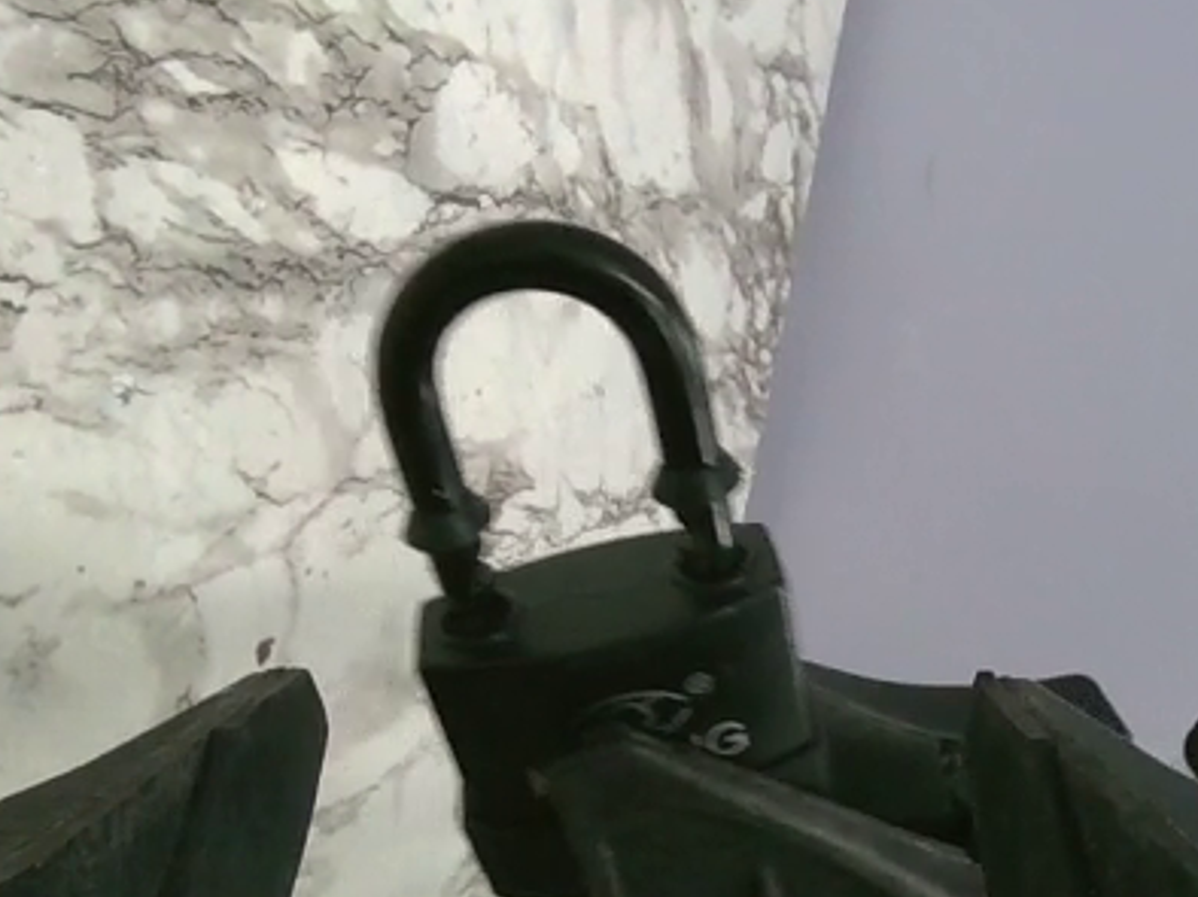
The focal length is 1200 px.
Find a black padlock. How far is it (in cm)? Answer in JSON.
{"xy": [661, 633], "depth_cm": 15.9}
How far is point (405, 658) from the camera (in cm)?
46.3
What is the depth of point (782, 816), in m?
0.170
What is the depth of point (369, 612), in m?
0.436
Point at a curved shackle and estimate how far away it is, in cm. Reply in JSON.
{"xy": [579, 263], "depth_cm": 14.2}
